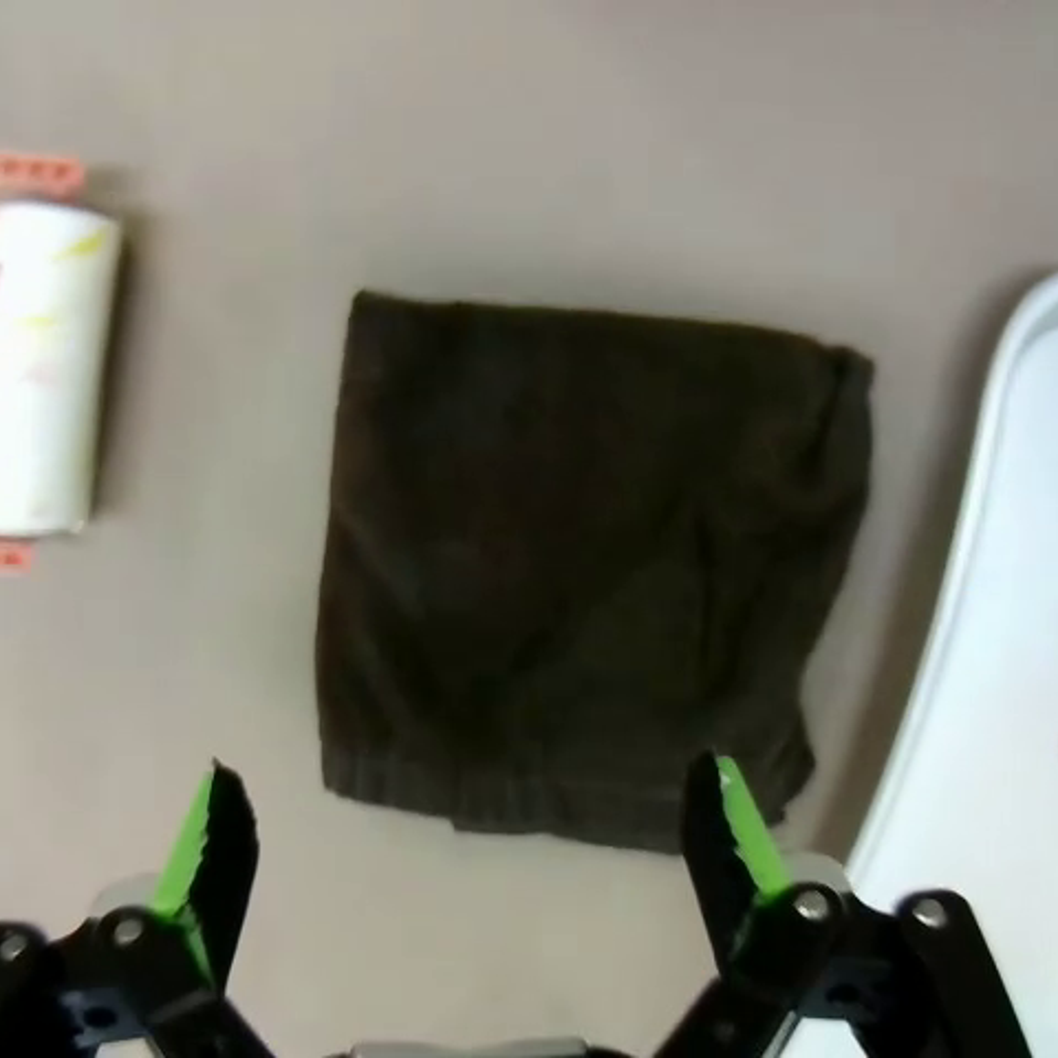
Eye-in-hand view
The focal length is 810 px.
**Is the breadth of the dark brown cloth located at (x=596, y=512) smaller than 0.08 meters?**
No

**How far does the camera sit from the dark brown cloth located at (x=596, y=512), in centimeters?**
Approx. 23 centimeters

